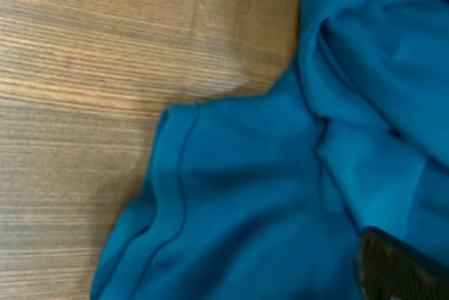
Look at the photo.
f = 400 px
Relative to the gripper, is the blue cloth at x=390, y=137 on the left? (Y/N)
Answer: N
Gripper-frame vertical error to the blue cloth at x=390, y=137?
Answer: down: 7.3 cm
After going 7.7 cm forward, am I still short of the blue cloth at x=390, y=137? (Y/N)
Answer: Y
